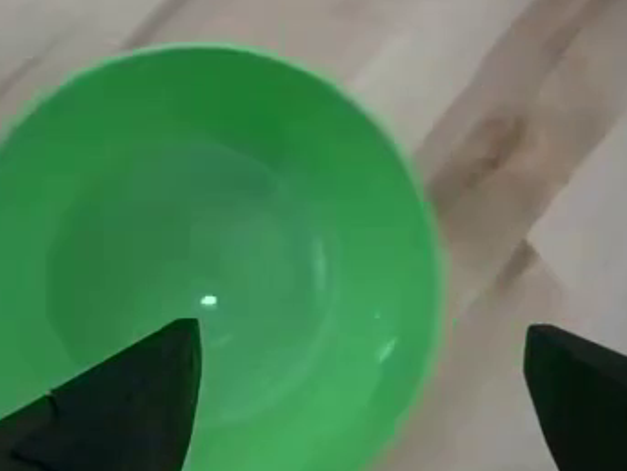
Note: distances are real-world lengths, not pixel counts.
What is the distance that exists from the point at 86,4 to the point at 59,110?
0.177 feet

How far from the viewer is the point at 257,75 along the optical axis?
144 mm

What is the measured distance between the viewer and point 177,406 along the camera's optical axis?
0.093 metres

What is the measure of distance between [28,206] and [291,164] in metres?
0.073

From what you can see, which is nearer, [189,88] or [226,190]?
[189,88]

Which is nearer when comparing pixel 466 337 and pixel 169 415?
pixel 169 415

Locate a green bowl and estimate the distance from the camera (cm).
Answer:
[182, 257], 17.7 cm

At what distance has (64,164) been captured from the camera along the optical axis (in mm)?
152

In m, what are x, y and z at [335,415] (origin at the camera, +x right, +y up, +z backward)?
(0.006, -0.052, -0.169)

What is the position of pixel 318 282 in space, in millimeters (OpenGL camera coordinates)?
(2, -15, -189)

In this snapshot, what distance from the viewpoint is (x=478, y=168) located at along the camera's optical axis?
21.1 cm

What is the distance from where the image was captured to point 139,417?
7.7cm

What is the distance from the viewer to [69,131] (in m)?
0.142

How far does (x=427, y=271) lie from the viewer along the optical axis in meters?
0.155

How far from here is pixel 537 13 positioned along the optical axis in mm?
216

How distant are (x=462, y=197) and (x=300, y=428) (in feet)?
0.321

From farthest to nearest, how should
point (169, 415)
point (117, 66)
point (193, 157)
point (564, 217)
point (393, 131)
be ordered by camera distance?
point (564, 217) → point (393, 131) → point (193, 157) → point (117, 66) → point (169, 415)
